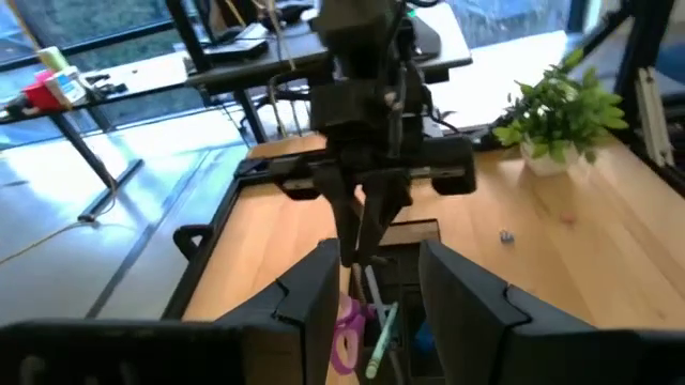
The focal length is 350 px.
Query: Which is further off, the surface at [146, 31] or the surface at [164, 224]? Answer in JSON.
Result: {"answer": "surface at [146, 31]"}
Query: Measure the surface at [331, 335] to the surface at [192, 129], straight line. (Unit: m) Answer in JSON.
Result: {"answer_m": 3.84}
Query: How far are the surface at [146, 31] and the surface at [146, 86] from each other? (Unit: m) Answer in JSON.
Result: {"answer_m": 1.90}
